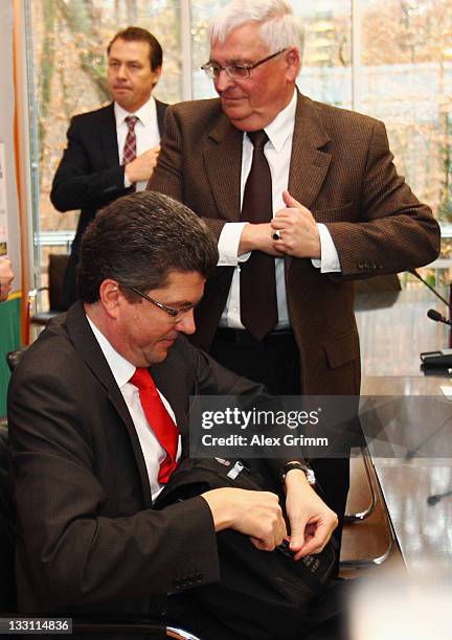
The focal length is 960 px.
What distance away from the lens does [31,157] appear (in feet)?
22.7

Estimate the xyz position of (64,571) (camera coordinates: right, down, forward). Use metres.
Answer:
(-0.23, 0.36, 1.38)

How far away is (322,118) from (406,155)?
4.61 m

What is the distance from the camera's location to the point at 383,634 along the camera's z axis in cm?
134

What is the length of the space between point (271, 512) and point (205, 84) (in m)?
5.69

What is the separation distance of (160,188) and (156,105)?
2306mm

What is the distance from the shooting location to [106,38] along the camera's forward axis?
675cm

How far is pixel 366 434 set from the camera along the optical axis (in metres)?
2.16

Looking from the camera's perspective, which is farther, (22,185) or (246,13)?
(22,185)

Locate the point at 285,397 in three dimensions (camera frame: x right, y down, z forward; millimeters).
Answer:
(141, 185, 2281)

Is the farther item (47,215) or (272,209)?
(47,215)

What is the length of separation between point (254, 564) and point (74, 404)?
39 centimetres

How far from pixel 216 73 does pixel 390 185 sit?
51cm

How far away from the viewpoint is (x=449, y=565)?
1.45m

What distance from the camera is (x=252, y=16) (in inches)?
88.3

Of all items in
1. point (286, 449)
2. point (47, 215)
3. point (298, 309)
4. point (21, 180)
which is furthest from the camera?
point (47, 215)

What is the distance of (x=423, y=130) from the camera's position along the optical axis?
6836 mm

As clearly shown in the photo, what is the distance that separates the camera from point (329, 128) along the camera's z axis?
239cm

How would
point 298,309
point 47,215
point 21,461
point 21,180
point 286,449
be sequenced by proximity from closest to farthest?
point 21,461 < point 286,449 < point 298,309 < point 21,180 < point 47,215

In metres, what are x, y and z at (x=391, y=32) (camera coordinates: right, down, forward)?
(1.17, -2.02, 6.76)

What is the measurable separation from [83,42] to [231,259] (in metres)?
4.91

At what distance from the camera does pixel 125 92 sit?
4.54 m

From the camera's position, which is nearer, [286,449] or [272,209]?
[286,449]
